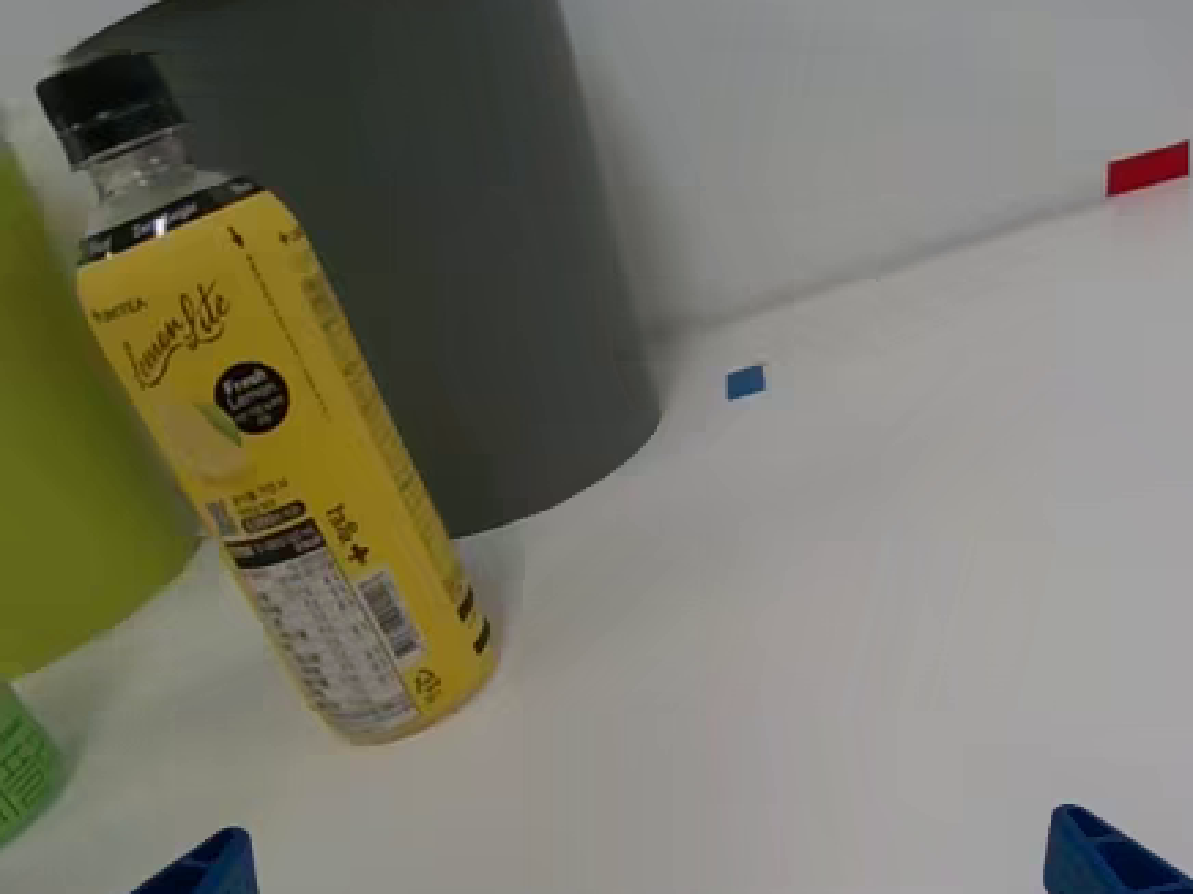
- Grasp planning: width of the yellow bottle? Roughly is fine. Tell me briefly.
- In reality, the yellow bottle is 62 millimeters wide.
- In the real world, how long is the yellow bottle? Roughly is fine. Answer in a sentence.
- Measured along its longest side, the yellow bottle is about 202 millimeters.
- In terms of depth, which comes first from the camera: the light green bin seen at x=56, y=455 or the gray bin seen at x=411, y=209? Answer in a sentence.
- Depth-wise, of the light green bin seen at x=56, y=455 and the gray bin seen at x=411, y=209, the nearer is the gray bin.
